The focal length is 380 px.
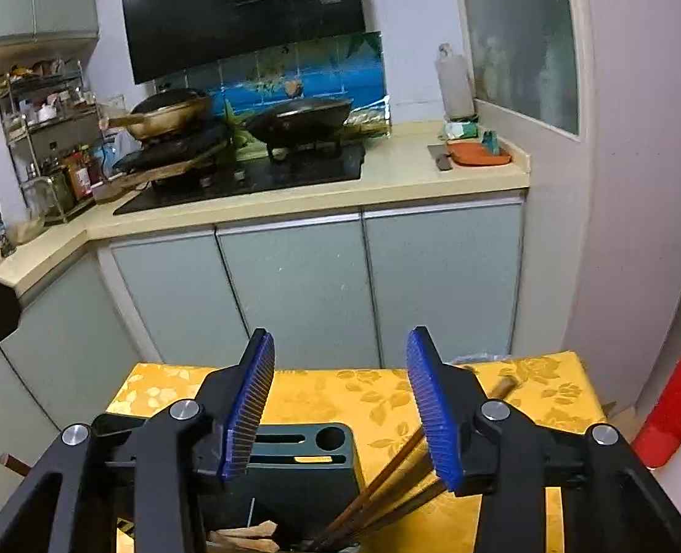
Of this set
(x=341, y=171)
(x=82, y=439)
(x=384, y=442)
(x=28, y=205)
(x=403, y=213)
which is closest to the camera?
(x=82, y=439)

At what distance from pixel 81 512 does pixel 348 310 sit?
0.942 meters

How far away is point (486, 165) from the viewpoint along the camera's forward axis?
82.2 centimetres

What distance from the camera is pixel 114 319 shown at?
3.486ft

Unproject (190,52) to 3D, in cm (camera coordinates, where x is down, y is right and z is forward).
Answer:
(-74.4, -50.8, 104.5)

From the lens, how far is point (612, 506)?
4.9 centimetres

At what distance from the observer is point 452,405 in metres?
0.084

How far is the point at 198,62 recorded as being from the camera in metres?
1.066

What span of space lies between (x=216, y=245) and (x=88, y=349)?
1.709ft

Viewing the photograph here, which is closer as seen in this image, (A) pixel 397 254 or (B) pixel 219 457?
(B) pixel 219 457

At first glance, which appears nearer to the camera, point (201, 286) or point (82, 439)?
point (82, 439)

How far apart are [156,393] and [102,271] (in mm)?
717

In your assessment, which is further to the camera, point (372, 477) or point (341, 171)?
point (341, 171)

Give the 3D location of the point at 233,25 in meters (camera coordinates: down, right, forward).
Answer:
(-0.802, -0.347, 0.995)

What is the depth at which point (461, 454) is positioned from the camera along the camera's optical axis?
2.79 inches

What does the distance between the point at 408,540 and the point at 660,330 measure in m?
0.756

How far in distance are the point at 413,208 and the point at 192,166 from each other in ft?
2.000

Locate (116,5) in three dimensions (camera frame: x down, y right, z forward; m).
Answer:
(-1.071, -0.917, 1.038)

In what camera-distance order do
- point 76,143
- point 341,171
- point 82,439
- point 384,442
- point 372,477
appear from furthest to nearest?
1. point 76,143
2. point 341,171
3. point 384,442
4. point 372,477
5. point 82,439

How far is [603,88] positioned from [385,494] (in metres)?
0.587

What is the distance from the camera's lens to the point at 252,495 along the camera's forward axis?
0.764ft

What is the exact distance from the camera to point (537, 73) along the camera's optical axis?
24.33 inches

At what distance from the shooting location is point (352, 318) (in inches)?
39.34
